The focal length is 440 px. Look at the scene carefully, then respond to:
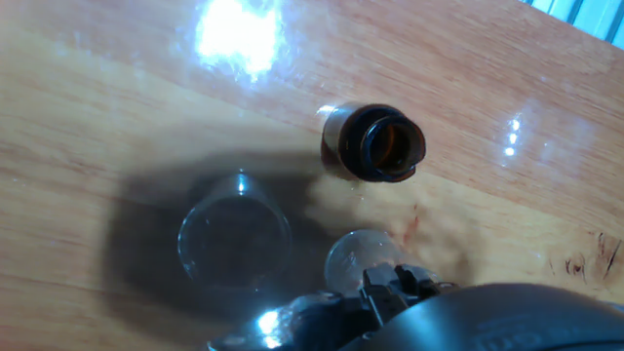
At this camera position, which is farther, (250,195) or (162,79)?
(250,195)

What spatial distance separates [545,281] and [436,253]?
122 millimetres

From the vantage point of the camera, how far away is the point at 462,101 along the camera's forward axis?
0.389 m

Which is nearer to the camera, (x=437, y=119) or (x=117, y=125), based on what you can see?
(x=117, y=125)

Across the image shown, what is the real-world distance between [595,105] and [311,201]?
27.9 cm

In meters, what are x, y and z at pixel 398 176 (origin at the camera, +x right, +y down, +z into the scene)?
(0.051, -0.001, 0.283)

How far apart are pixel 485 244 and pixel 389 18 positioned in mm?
225

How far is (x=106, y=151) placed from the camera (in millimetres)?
346

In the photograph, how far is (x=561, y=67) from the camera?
0.398m

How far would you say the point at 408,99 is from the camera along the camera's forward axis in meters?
0.379

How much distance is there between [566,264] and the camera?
0.439m

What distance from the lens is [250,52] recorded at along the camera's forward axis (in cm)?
35.0

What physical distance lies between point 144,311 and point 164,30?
230 mm

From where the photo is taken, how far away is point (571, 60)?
399 millimetres

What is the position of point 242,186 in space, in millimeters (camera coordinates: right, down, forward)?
(-64, 7, 369)

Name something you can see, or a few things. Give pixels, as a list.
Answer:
- smaller clear glass [360, 258]

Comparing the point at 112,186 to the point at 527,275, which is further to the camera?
the point at 527,275

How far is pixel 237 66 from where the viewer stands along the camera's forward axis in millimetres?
350
